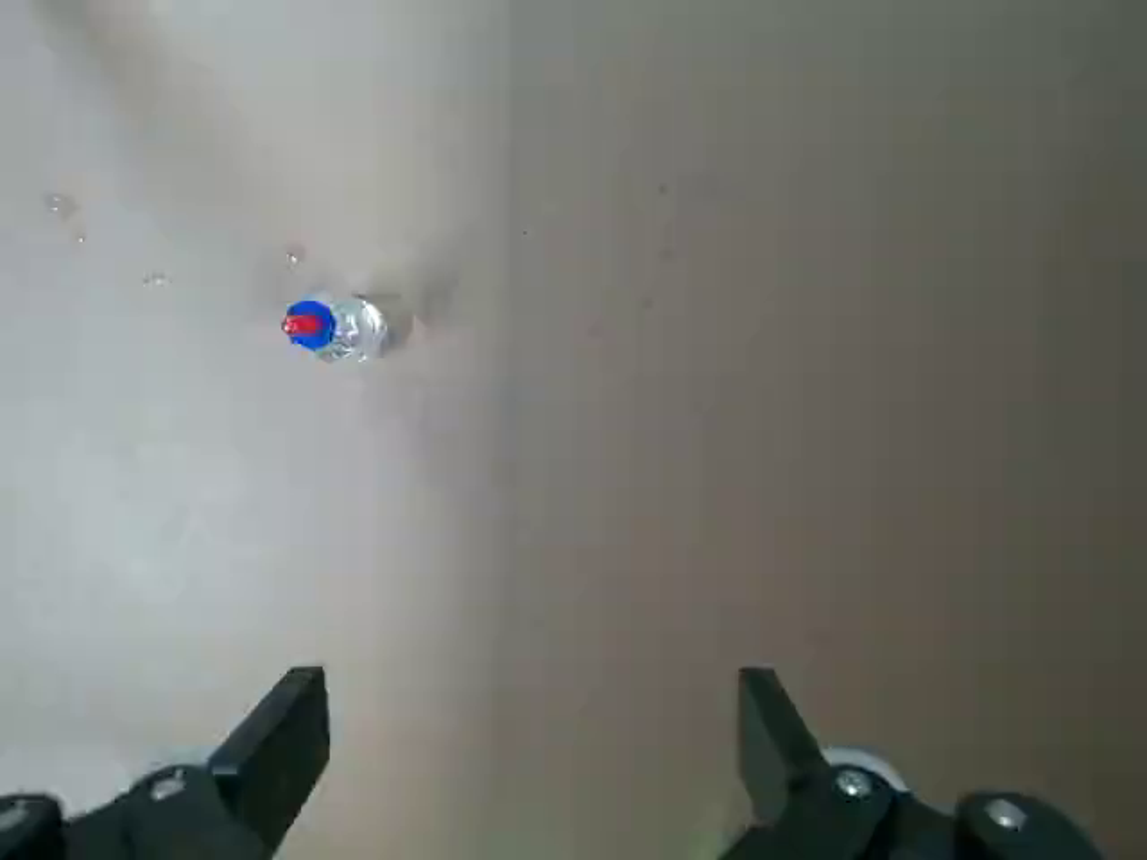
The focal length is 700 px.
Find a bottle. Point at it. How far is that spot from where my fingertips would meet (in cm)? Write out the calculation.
Where the fingertips would meet: at (537, 676), depth ≈ 15.6 cm
Bottle: at (361, 326), depth ≈ 55.4 cm
Forward = object depth - fingertip depth = 55.4 - 15.6 = 39.8 cm
Right of the fingertips ≈ -16.3 cm
Down from the fingertips ≈ -14.0 cm
Distance = sqrt(forward^2 + right^2 + down^2) = sqrt(39.8^2 + (-16.3)^2 + (-14.0)^2) = 45.2 cm
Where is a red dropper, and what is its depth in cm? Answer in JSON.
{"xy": [296, 323], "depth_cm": 49.7}
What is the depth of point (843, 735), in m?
0.633
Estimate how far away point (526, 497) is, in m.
0.618
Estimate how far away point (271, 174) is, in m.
0.596
